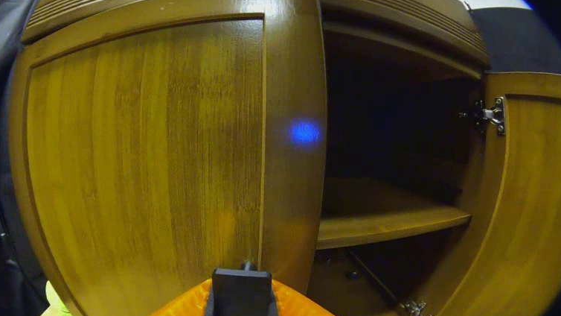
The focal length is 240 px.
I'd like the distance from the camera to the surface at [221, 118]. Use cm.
12.5 centimeters
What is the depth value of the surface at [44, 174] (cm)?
12.0 centimeters
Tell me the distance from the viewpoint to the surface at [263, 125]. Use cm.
12.1 centimeters
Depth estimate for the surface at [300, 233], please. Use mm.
131 millimeters
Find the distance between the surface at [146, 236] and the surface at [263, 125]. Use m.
0.117 meters
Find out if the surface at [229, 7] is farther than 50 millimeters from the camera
Yes
